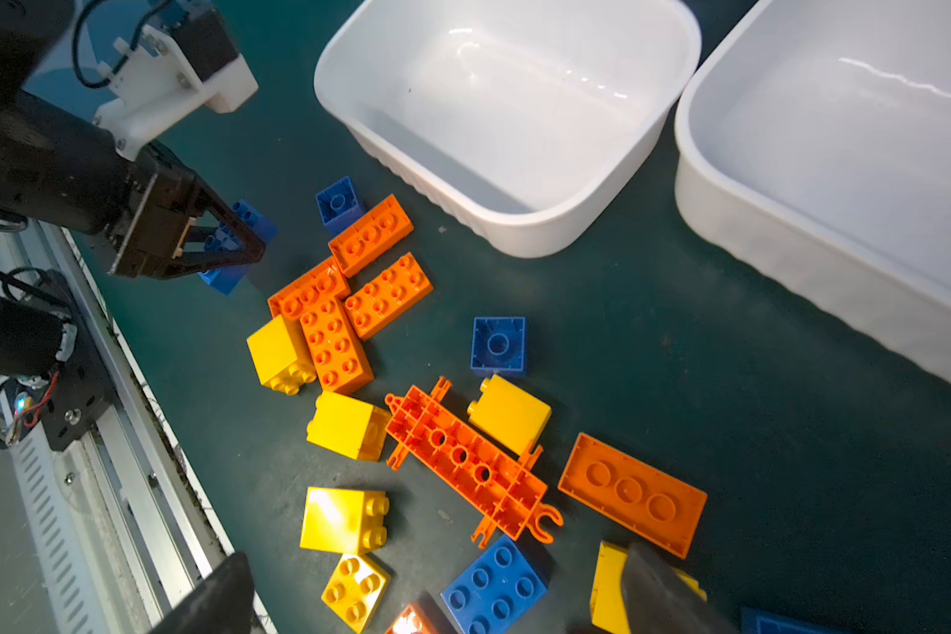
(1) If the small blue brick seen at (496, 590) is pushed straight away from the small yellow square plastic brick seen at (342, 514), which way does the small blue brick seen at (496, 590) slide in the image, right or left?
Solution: Right.
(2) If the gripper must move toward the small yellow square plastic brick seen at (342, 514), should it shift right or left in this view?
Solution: Left.
